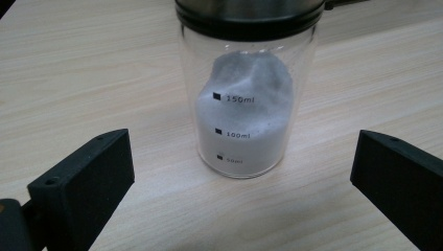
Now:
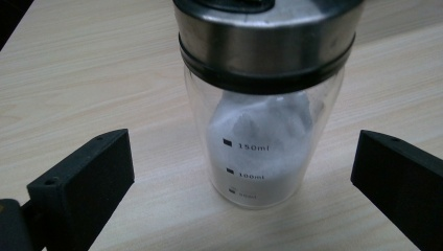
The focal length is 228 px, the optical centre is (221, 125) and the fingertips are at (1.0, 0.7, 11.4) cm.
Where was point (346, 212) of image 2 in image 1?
[325, 180]
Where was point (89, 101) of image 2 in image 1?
[78, 87]
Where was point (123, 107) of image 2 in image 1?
[113, 92]
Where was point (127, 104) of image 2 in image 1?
[117, 89]
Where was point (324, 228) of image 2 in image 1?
[305, 193]
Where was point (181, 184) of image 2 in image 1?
[170, 159]
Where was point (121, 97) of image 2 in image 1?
[111, 84]
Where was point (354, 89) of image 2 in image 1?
[331, 78]
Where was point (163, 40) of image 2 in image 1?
[153, 34]
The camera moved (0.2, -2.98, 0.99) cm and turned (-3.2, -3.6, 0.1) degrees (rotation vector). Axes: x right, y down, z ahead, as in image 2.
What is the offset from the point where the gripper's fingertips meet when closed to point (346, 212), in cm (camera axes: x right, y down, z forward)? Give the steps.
In image 1: (325, 180)
Lens distortion: small
Without the rotation = (325, 180) rotated by (3.2, 3.6, -0.1) degrees = (342, 168)
Parallax in y = 168 − 212 = -44 px
Pixels from centre = 168 − 125 = 43 px
Depth = (focal length × move down − pixels from centre × move ahead) / parallax = (228 × (-2.98) − 43 × 0.99) / (-44) = (-679.44 − 42.57) / (-44) = -722.01 / (-44) = 16.4 cm
Right of the camera = (x − centre x) × depth / focal length = (346 − 221) × 16.4 / 228 = 9.0 cm
Down from the camera = (y − centre y) × depth / focal length = (212 − 125) × 16.4 / 228 = 6.3 cm
Offset = (right, down, depth) − fingertips = (9.0, 6.3, 16.4) − (1.0, 0.7, 11.4) = (8.0, 5.6, 5.0) cm
Between the fingers? no
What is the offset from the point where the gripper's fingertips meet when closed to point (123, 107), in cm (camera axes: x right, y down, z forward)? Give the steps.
In image 1: (113, 92)
Lens distortion: small
Without the rotation = (113, 92) rotated by (3.2, 3.6, -0.1) degrees = (129, 80)
Parallax in y = 80 − 107 = -27 px
Pixels from centre = 80 − 125 = -45 px
Depth = (focal length × move down − pixels from centre × move ahead) / parallax = (228 × (-2.98) − (-45) × 0.99) / (-27) = (-679.44 − (-44.55)) / (-27) = -634.89 / (-27) = 23.5 cm
Right of the camera = (x − centre x) × depth / focal length = (123 − 221) × 23.5 / 228 = -10.1 cm
Down from the camera = (y − centre y) × depth / focal length = (107 − 125) × 23.5 / 228 = -1.9 cm
Offset = (right, down, depth) − fingertips = (-10.1, -1.9, 23.5) − (1.0, 0.7, 11.4) = (-11.1, -2.6, 12.1) cm
Between the fingers? no
